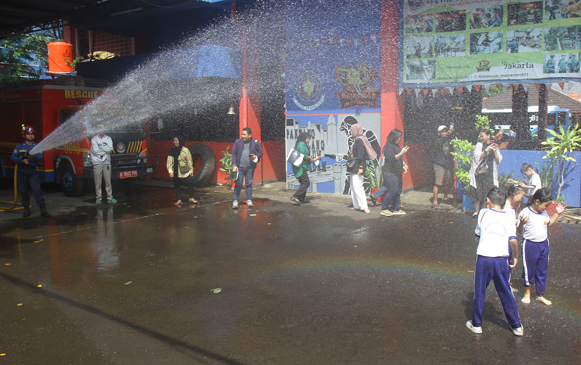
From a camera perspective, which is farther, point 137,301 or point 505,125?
point 505,125

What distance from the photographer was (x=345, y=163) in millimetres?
10531

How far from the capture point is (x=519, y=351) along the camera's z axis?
3.65 metres

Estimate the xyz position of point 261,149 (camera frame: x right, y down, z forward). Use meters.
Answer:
(-0.63, -0.72, 9.69)

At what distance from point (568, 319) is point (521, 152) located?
5.40m

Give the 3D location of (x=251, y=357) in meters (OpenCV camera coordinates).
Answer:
(-0.32, 1.43, 3.61)

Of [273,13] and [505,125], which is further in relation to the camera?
[505,125]

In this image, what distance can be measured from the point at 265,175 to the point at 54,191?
246 inches

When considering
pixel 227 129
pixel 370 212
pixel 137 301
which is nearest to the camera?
pixel 137 301

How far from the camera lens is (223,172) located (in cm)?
1315

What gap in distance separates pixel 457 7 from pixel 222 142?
7.25 metres

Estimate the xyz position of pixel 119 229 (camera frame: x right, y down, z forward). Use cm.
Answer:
(-320, 87, 824)

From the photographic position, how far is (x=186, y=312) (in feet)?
14.9

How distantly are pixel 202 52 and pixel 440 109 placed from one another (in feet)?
21.9

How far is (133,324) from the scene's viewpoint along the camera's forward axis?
427 cm

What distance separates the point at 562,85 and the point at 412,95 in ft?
9.30

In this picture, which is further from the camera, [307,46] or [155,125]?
[155,125]

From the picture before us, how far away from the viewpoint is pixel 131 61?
47.5 feet

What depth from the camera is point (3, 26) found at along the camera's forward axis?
55.3 ft

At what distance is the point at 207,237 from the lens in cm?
754

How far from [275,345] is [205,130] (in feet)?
34.8

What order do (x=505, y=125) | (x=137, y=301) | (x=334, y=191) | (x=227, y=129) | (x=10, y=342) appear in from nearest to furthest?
1. (x=10, y=342)
2. (x=137, y=301)
3. (x=334, y=191)
4. (x=227, y=129)
5. (x=505, y=125)

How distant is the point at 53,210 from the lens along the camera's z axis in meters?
10.1
